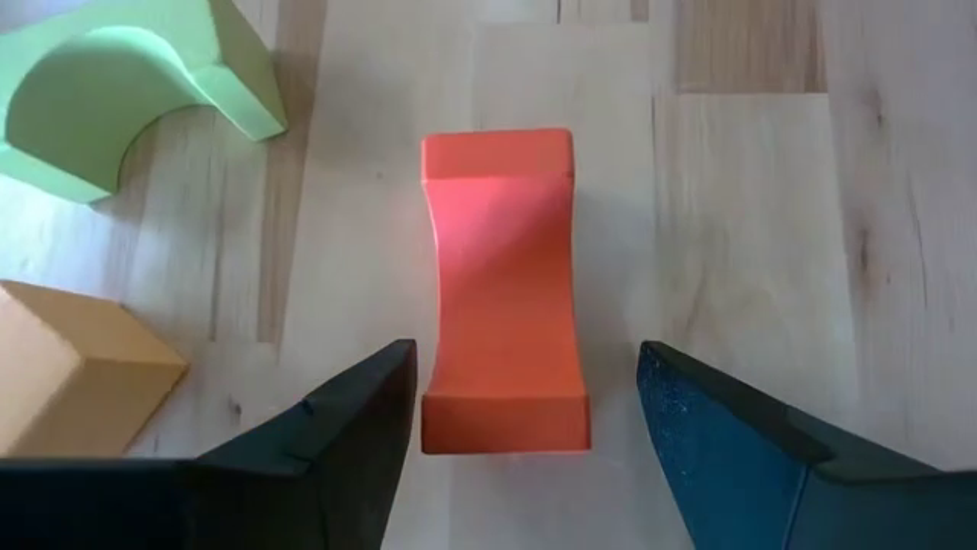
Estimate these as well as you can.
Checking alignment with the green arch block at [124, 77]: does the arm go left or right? Relative to my fingers, the green arch block at [124, 77] is on my left.
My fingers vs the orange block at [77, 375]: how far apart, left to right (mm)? To line the gripper up with the orange block at [77, 375], it needs to move 90 millimetres left.
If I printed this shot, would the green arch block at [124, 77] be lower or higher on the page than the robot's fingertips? The green arch block at [124, 77] is higher in the shot.
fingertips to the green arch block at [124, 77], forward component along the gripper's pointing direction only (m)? The fingertips would draw level with the green arch block at [124, 77] after a forward move of 0.032 metres.
